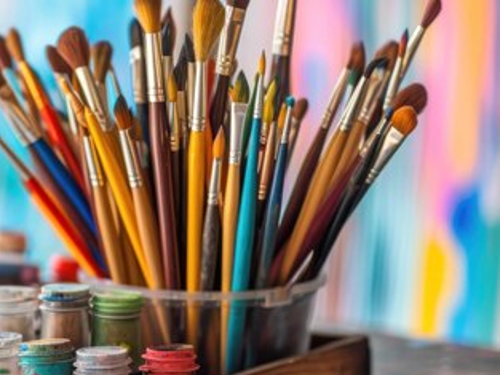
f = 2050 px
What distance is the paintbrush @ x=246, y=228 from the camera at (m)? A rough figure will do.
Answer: ~1.22 metres
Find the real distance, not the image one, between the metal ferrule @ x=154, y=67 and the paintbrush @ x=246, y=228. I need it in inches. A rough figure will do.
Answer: ~4 inches
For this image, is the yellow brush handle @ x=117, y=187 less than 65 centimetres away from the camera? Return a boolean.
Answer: false
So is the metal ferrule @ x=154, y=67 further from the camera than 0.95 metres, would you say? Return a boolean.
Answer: true
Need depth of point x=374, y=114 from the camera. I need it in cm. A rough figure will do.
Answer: ~125 centimetres
